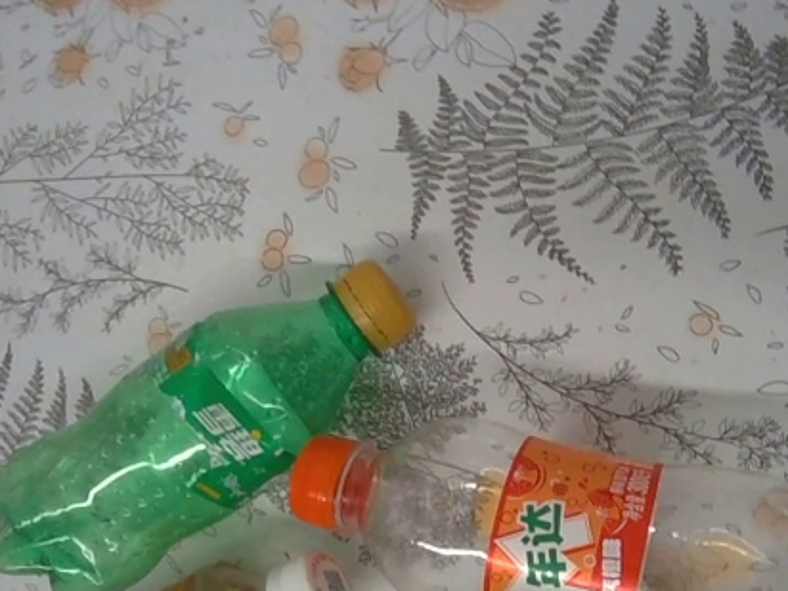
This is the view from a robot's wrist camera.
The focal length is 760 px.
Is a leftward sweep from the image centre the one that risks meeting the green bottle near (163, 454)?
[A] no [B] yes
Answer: [B]
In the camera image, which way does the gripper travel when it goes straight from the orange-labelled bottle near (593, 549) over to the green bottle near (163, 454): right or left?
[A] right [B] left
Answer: [B]
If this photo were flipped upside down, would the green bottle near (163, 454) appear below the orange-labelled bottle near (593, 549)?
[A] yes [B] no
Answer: [A]
